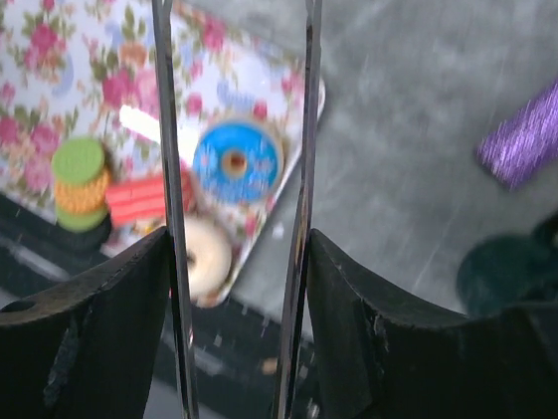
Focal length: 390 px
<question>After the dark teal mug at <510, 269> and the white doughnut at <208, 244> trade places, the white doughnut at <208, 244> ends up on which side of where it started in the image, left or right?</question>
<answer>Right</answer>
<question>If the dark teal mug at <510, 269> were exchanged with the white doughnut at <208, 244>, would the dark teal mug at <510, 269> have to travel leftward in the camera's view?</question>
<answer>Yes</answer>
